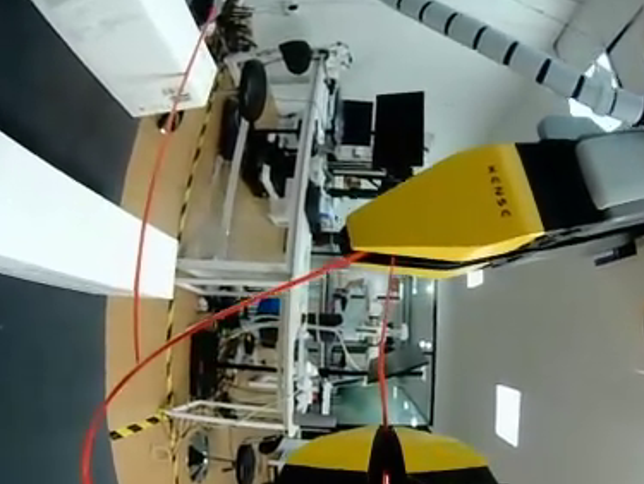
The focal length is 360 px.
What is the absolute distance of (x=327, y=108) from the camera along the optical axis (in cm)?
235.1

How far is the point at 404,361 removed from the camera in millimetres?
2011

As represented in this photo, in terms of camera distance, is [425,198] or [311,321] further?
[311,321]

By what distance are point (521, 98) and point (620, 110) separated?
13.118ft

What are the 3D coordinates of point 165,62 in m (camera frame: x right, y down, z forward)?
(-0.165, -0.181, 0.311)

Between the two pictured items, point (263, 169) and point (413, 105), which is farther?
point (263, 169)

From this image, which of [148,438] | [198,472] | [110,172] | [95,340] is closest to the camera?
[95,340]

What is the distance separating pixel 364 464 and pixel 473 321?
4769 millimetres

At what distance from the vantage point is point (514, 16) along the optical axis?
7.217ft

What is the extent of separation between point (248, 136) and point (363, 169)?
106.3cm

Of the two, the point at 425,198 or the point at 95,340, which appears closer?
the point at 425,198

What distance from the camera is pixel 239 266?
6.281ft

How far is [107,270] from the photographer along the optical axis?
0.796ft

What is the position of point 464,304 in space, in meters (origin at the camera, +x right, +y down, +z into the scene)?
(1.963, 0.862, 4.688)

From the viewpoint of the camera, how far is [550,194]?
79 millimetres

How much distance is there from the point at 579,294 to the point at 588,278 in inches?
6.27

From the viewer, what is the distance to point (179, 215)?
2042 mm

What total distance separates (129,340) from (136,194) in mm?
677

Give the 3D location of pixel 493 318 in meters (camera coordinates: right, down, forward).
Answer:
(1.937, 0.861, 3.718)

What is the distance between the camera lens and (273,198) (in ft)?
11.340

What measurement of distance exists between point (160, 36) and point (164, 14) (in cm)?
2.2

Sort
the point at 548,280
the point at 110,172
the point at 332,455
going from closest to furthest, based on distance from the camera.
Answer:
1. the point at 332,455
2. the point at 110,172
3. the point at 548,280

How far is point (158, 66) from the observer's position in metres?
0.315
